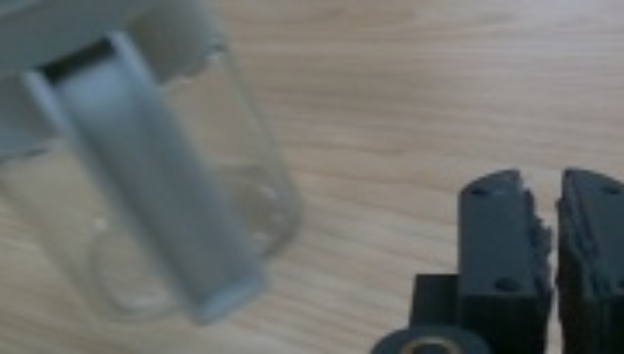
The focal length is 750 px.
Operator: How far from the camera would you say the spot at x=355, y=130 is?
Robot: Approximately 29.4 centimetres.
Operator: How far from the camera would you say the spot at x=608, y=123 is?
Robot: Approximately 24.1 centimetres.
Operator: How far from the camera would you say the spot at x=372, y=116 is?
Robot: Approximately 29.7 centimetres.
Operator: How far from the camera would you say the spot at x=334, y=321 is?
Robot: Approximately 21.7 centimetres.
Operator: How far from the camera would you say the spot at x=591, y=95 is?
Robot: Approximately 25.7 centimetres.
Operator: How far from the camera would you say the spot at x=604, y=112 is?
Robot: Approximately 24.6 centimetres.
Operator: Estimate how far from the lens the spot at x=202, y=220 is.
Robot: Close to 18.8 centimetres.
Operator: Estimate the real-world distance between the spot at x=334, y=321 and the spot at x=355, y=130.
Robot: I'd say 9.7 centimetres.
